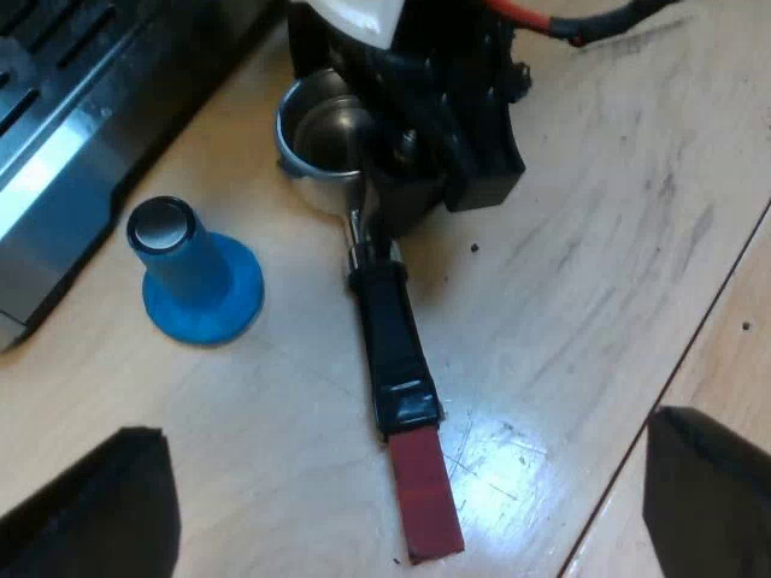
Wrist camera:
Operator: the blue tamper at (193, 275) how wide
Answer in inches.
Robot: 1.8 in
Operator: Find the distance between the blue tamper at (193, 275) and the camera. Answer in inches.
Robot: 10.8 in
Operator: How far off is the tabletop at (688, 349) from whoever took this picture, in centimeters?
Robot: 31.3 cm
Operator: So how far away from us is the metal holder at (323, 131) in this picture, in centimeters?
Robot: 32.9 cm
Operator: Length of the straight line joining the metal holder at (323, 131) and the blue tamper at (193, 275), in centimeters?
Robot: 9.7 cm
